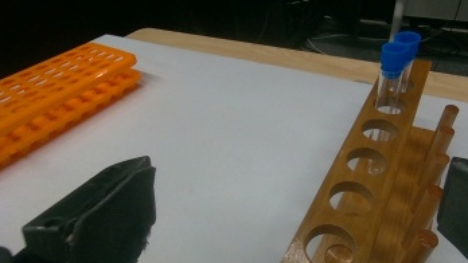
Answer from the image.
The true length of the blue cap at (x=393, y=50), not its pixel size, is 2.1 cm.
Along the camera's viewing axis, the orange rack at (x=45, y=98) is 34.7 cm out.
Measured from the camera, the blue-capped test tube at (x=408, y=38) is 19.4 cm away.
The width across the blue cap at (x=393, y=50) works out to 1.4 cm.
By my estimate, the wooden rack at (x=363, y=242) is 13.2 cm from the camera.
